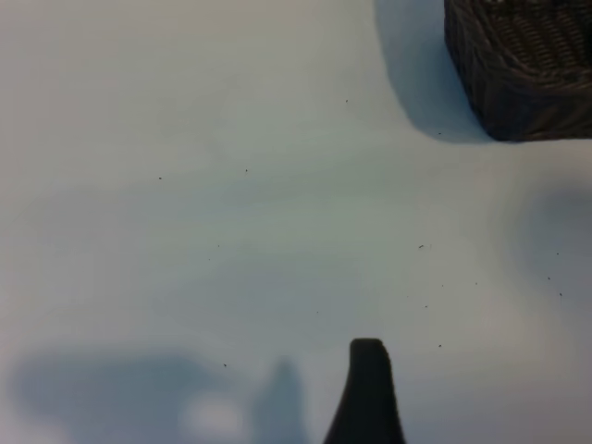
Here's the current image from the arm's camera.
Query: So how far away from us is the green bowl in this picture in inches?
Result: No green bowl in view.
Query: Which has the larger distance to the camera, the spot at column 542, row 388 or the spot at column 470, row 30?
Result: The spot at column 470, row 30.
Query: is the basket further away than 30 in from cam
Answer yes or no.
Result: No.
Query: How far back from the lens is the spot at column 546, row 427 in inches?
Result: Approximately 11.4 in.
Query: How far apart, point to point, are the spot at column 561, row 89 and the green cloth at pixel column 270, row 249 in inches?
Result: No green cloth in this image.
